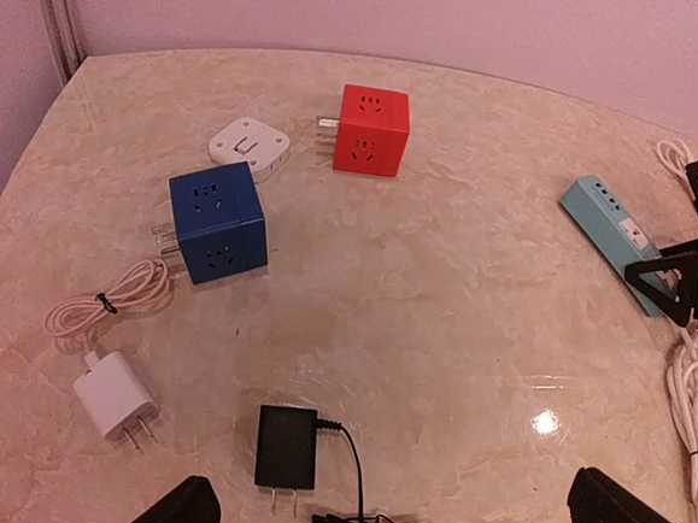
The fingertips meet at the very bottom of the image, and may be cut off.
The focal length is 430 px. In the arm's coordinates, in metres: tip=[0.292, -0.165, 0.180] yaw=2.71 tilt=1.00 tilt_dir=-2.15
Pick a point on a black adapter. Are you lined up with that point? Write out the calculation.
Black adapter: at (285, 445)
Where the gripper would land if lowered vertically: (328, 509)
Offset right in the image ≈ -0.029 m
Offset up in the image ≈ 0.036 m
Image right, in the arm's axes = (cos(yaw), sin(yaw)) = (cos(2.71), sin(2.71)) = (-0.908, 0.418)
Image up, in the arm's axes = (-sin(yaw), cos(yaw)) = (-0.418, -0.908)
Move = offset right × image right + offset up × image up = -0.029 × (-0.908, 0.418) + 0.036 × (-0.418, -0.908) = (0.011, -0.045) m
Target = tip + move = (0.292, -0.165) + (0.011, -0.045) = (0.303, -0.210) m
Length of the move = √(0.011² + (-0.045)²) = 0.046 m
Lined up (within 0.02 m)? 0.046 ≥ 0.02, so no
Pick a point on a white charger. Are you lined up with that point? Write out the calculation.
White charger: at (112, 397)
Where the gripper would land if lowered vertically: (328, 509)
Offset right in the image ≈ -0.140 m
Offset up in the image ≈ 0.052 m
Image right, in the arm's axes = (cos(yaw), sin(yaw)) = (cos(2.71), sin(2.71)) = (-0.908, 0.418)
Image up, in the arm's axes = (-sin(yaw), cos(yaw)) = (-0.418, -0.908)
Move = offset right × image right + offset up × image up = -0.140 × (-0.908, 0.418) + 0.052 × (-0.418, -0.908) = (0.105, -0.106) m
Target = tip + move = (0.292, -0.165) + (0.105, -0.106) = (0.397, -0.271) m
Length of the move = √(0.105² + (-0.106)²) = 0.149 m
Lined up (within 0.02 m)? 0.149 ≥ 0.02, so no
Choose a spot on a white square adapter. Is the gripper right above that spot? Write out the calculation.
White square adapter: at (250, 145)
Where the gripper would land if lowered vertically: (328, 509)
Offset right in the image ≈ -0.088 m
Offset up in the image ≈ 0.284 m
Image right, in the arm's axes = (cos(yaw), sin(yaw)) = (cos(2.71), sin(2.71)) = (-0.908, 0.418)
Image up, in the arm's axes = (-sin(yaw), cos(yaw)) = (-0.418, -0.908)
Move = offset right × image right + offset up × image up = -0.088 × (-0.908, 0.418) + 0.284 × (-0.418, -0.908) = (-0.039, -0.295) m
Target = tip + move = (0.292, -0.165) + (-0.039, -0.295) = (0.253, -0.460) m
Length of the move = √((-0.039)² + (-0.295)²) = 0.298 m
Lined up (within 0.02 m)? 0.298 ≥ 0.02, so no
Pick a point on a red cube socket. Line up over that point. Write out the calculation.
Red cube socket: at (371, 130)
Where the gripper would land if lowered vertically: (328, 509)
Offset right in the image ≈ 0.014 m
Offset up in the image ≈ 0.275 m
Image right, in the arm's axes = (cos(yaw), sin(yaw)) = (cos(2.71), sin(2.71)) = (-0.908, 0.418)
Image up, in the arm's axes = (-sin(yaw), cos(yaw)) = (-0.418, -0.908)
Move = offset right × image right + offset up × image up = 0.014 × (-0.908, 0.418) + 0.275 × (-0.418, -0.908) = (-0.128, -0.244) m
Target = tip + move = (0.292, -0.165) + (-0.128, -0.244) = (0.164, -0.409) m
Length of the move = √((-0.128)² + (-0.244)²) = 0.276 m
Lined up before the move (within 0.02 m)? 0.276 ≥ 0.02, so no
